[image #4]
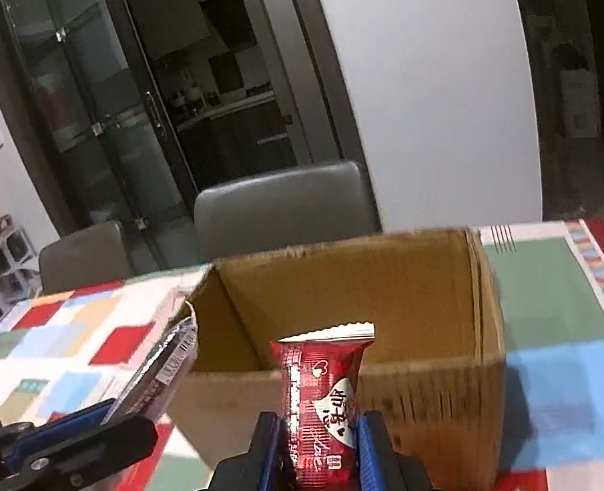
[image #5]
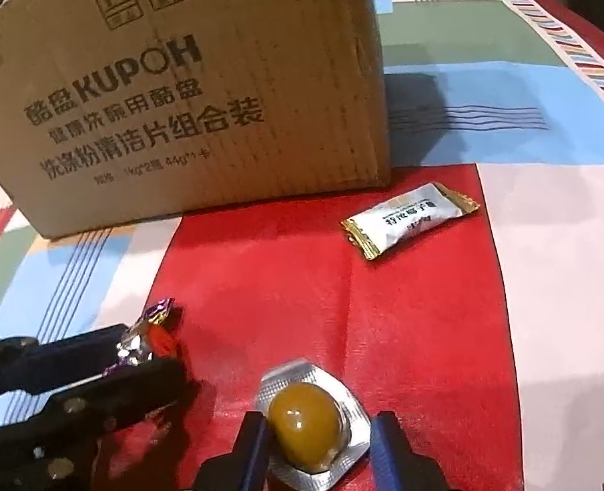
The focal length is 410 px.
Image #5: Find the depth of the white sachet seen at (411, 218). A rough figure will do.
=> approx. 167 mm
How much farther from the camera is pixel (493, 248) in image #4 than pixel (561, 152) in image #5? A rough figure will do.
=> 343 mm
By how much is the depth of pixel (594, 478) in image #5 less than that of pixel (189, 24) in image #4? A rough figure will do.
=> 3148 mm
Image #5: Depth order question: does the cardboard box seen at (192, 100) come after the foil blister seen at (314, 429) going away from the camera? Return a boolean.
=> true
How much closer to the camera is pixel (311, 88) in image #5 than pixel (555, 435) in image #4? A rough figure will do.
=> 110 mm
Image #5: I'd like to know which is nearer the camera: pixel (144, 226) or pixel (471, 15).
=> pixel (144, 226)
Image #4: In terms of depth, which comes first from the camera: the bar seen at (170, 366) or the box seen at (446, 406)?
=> the bar
